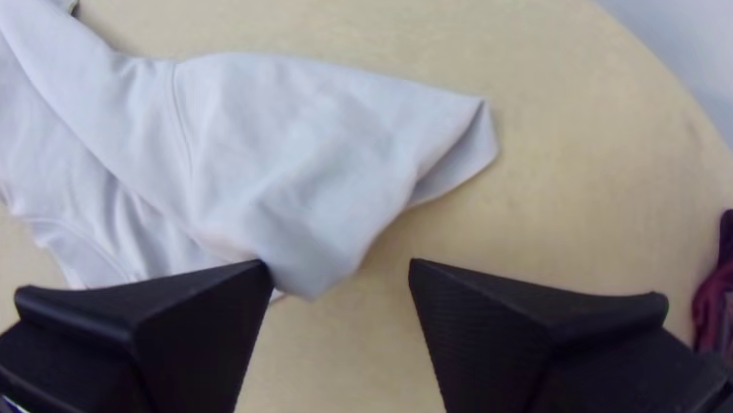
The point at (404,117) sits 148 mm from the camera.
The estimated depth of the point at (245,27) from the camera is 176 mm.
Comparing the point at (522,194) with the point at (464,410), the object at greater depth is the point at (522,194).
From the lens, the point at (380,112) is about 147 mm away.
Measured from the camera, the point at (299,400) is 151 mm away.
Looking through the camera, the point at (207,411) is about 61 mm away.
